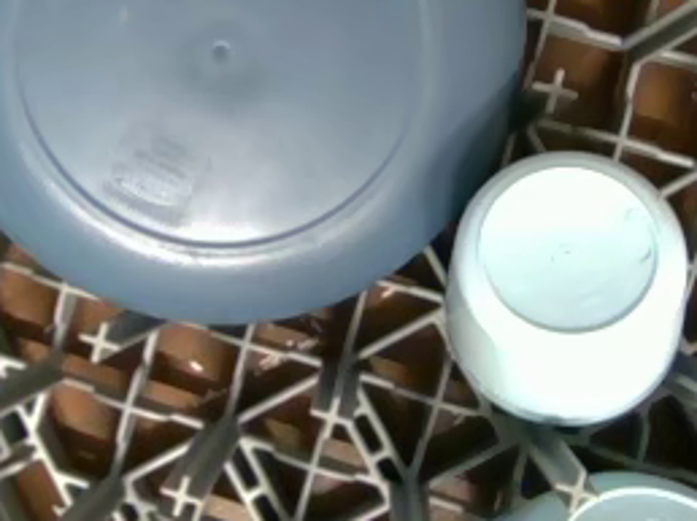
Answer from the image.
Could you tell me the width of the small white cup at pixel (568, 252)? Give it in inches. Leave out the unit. 2.4
